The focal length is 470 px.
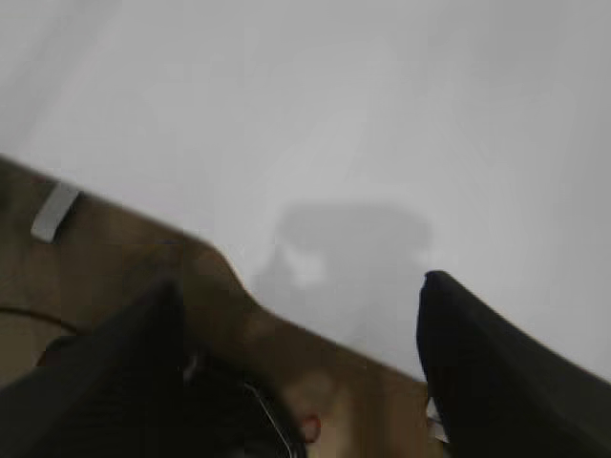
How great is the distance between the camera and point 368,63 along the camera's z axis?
31.1 centimetres

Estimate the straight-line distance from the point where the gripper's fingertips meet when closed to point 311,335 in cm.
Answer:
14.2

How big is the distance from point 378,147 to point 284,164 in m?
0.059

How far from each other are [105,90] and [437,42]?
0.734 feet

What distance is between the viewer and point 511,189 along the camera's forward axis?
275 millimetres

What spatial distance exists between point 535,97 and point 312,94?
139mm

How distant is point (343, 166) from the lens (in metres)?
0.286

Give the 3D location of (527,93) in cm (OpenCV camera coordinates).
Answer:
(13.7, -7.4, 29.5)

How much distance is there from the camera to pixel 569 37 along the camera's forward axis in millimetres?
309

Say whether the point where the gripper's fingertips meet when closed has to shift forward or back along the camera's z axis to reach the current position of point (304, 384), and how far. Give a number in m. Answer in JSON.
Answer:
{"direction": "forward", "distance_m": 0.129}

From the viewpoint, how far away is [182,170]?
0.291 m

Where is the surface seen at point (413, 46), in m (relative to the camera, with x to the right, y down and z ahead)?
(0.071, -0.110, 0.313)

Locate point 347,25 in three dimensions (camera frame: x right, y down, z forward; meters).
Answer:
(0.027, -0.127, 0.322)

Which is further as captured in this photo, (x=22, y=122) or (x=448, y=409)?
(x=22, y=122)

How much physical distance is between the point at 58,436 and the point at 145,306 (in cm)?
3.9

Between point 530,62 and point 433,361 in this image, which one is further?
point 530,62

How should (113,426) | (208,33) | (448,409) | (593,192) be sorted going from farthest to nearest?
(208,33) → (593,192) → (448,409) → (113,426)

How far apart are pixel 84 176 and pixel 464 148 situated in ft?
0.772

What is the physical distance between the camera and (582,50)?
305 millimetres

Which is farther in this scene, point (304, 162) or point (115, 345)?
point (304, 162)

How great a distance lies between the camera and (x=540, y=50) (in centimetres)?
30.6

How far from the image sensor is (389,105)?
299mm

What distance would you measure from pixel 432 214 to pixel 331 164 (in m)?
0.067

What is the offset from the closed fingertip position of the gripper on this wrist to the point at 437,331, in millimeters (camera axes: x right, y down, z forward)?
(30, 2, -15)

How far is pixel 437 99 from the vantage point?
0.298 metres

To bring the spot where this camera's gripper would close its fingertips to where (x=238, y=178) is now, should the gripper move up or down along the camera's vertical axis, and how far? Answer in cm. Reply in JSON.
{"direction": "up", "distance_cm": 4.6}

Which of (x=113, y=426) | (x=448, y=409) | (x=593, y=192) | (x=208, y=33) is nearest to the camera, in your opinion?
(x=113, y=426)
